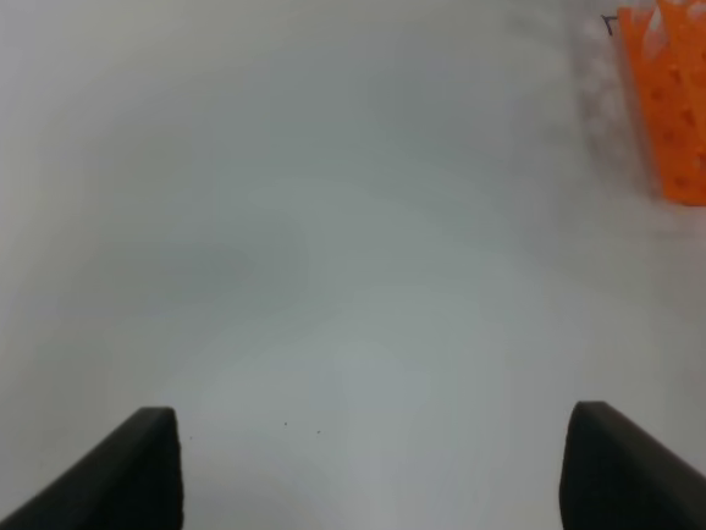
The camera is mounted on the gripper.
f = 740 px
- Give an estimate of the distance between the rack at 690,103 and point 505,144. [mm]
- Roughly 106 mm.
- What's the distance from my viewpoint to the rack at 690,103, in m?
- Roughly 0.417 m.
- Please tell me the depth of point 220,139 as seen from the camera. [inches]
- Roughly 18.1 in.
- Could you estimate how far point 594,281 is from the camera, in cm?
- Roughly 41.6 cm.
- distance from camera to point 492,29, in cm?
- Roughly 52.4 cm.
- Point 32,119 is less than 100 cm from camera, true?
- Yes.
